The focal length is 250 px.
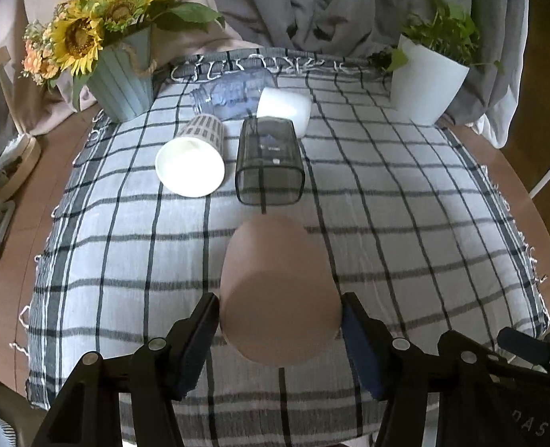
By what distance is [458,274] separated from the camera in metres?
0.225

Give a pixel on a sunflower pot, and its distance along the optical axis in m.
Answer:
(122, 83), 0.303 m

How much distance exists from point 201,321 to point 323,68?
0.557 metres

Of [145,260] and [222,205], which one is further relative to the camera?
[222,205]

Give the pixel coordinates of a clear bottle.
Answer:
[230,93]

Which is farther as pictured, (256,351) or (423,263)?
(423,263)

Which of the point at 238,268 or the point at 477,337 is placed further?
the point at 477,337

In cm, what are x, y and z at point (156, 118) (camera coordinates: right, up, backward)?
(-20.9, 18.7, -36.8)

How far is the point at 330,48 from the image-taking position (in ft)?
1.422

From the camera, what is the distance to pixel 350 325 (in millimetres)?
89

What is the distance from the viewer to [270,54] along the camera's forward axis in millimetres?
441

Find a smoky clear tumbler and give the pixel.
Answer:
(270, 163)

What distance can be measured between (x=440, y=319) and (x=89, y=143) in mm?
596

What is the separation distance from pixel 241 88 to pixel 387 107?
0.288 m

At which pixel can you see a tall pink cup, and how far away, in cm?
[279,287], 10.2 cm

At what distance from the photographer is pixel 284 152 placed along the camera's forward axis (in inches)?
9.21

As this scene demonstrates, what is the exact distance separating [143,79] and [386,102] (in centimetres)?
47.0

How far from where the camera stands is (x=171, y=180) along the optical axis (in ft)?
0.822

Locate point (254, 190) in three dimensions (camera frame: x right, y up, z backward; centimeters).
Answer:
(-2.3, 3.7, -27.9)

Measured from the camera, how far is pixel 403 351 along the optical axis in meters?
0.064

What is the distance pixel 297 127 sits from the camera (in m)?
0.296

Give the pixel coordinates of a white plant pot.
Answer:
(427, 83)

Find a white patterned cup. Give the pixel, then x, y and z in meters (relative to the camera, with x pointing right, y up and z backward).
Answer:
(194,159), at (-0.082, 0.065, -0.235)
